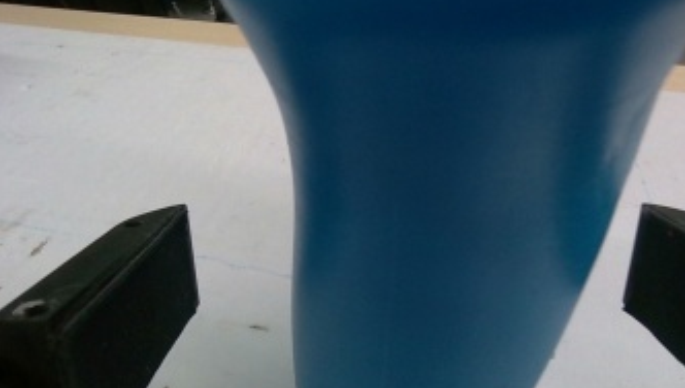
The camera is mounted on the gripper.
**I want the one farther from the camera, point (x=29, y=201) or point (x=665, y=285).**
point (x=29, y=201)

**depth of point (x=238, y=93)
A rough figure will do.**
approx. 30 centimetres

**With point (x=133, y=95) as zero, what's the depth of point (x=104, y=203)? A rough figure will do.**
approx. -8 centimetres

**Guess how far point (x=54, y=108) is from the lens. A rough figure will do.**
approx. 30 centimetres

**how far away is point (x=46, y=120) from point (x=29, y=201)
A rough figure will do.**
approx. 8 centimetres

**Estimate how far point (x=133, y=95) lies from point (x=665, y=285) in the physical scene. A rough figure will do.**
approx. 31 centimetres

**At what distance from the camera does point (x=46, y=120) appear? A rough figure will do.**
approx. 29 centimetres

